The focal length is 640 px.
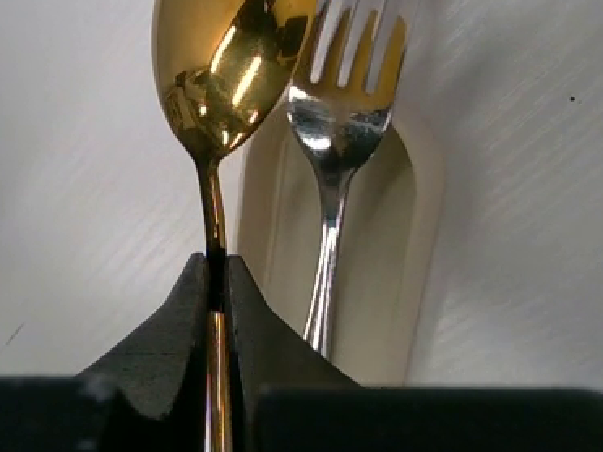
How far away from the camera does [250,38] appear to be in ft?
0.40

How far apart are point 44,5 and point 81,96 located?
1.37 inches

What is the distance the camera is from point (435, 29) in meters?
0.15

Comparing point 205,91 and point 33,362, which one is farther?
point 33,362

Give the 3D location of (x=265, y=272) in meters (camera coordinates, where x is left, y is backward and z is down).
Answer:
(0.011, -0.184, 0.013)

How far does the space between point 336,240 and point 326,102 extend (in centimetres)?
3.6

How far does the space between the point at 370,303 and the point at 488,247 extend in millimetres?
33

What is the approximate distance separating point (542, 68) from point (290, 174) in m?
0.07

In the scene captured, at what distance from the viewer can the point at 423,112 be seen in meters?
0.15

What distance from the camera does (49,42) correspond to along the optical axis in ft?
0.69

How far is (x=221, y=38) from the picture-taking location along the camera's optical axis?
4.73 inches

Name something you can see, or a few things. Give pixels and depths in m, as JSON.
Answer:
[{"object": "fork", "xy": [342, 114], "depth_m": 0.140}, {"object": "spoon", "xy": [234, 17], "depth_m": 0.119}]

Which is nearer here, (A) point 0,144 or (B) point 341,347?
(B) point 341,347

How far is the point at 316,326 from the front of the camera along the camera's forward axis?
6.77 inches

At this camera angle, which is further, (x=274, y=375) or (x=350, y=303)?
(x=350, y=303)

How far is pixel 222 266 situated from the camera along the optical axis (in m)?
0.14

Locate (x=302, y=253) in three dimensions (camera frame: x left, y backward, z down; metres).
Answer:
(0.000, -0.174, 0.007)

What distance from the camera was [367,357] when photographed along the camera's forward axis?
0.565ft
